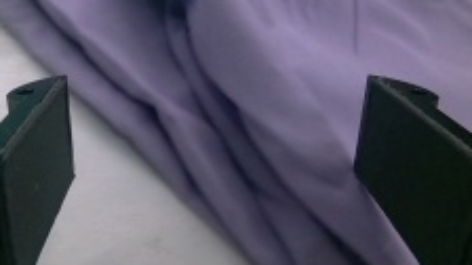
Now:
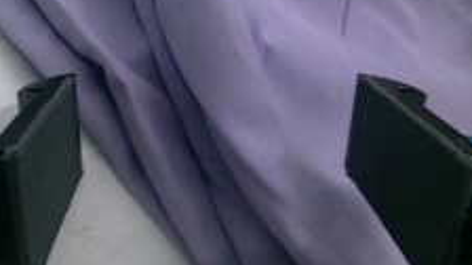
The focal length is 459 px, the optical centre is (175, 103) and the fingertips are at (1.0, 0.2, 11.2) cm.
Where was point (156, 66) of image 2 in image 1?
[198, 100]
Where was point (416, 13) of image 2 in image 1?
[421, 26]
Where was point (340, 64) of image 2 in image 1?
[356, 77]
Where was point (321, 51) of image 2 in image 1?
[338, 69]
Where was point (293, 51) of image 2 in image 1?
[314, 71]
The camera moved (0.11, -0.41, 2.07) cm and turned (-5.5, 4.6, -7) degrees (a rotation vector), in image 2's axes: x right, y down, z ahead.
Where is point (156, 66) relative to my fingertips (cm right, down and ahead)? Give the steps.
Same point in image 1: (198, 100)
Lens distortion: small, but the parallax is too slight for a reliable depth
Depth by eye ≈ 10.5 cm
Right of the camera = (x - centre x) × depth / focal length = (156 - 175) × 10.5 / 459 = -0.4 cm
Down from the camera = (y - centre y) × depth / focal length = (66 - 103) × 10.5 / 459 = -0.8 cm
From the fingertips = (right, down, depth) - fingertips = (-0.4, -0.8, 10.5) - (1.0, 0.2, 11.2) = (-1.4, -1.0, -0.7) cm
Would the fingertips close on that exact spot? maybe
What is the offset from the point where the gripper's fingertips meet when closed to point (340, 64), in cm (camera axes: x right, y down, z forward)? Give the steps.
Same point in image 1: (356, 77)
Lens distortion: small
Corrected for the turn = (356, 77) rotated by (5.5, -4.6, 7) degrees = (320, 54)
Shift in x = 320 - 340 = -20 px
Pixels from centre = 320 - 175 = 145 px
Depth = (focal length × move right - pixels from centre × move ahead) / shift = (459 × 0.11 - 145 × 2.07) / (-20) = (50.49 - 300.15) / (-20) = -249.66 / (-20) = 12.5 cm
Right of the camera = (x - centre x) × depth / focal length = (340 - 175) × 12.5 / 459 = 4.5 cm
Down from the camera = (y - centre y) × depth / focal length = (64 - 103) × 12.5 / 459 = -1.1 cm
From the fingertips = (right, down, depth) - fingertips = (4.5, -1.1, 12.5) - (1.0, 0.2, 11.2) = (3.5, -1.3, 1.3) cm
Would the fingertips close on that exact spot? no
